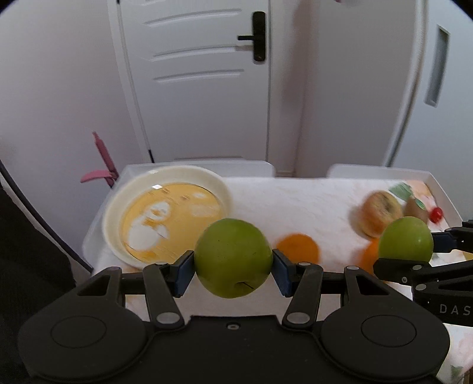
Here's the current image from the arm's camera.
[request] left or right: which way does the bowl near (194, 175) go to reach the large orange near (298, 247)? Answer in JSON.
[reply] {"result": "right"}
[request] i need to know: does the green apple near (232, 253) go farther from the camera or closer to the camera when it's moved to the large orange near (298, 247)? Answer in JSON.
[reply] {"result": "farther"}
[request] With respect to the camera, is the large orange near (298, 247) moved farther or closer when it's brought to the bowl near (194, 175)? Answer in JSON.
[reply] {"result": "farther"}
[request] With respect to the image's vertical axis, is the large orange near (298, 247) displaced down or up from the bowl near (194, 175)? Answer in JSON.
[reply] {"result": "down"}
